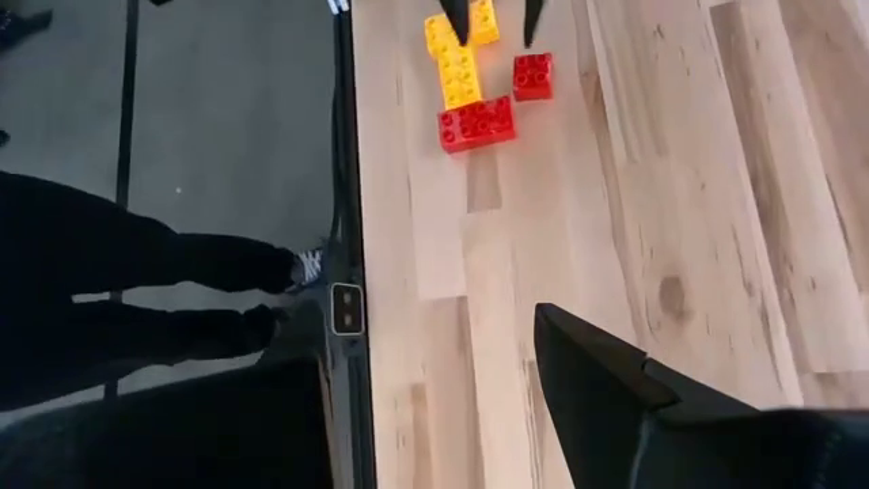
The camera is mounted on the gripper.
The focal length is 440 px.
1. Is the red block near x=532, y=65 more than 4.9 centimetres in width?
No.
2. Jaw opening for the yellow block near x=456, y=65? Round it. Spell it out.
Three centimetres.
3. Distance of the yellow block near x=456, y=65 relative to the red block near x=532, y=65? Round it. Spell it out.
Seven centimetres.
